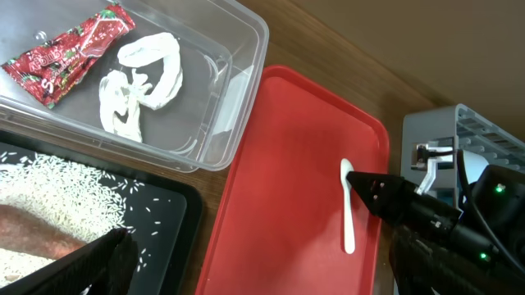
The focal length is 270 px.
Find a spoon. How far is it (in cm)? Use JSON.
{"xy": [348, 209], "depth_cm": 45.2}
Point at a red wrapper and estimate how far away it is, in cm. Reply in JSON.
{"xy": [70, 51], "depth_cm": 28.2}
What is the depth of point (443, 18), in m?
0.426
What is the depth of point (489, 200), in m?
0.306
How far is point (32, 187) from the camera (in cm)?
26.3
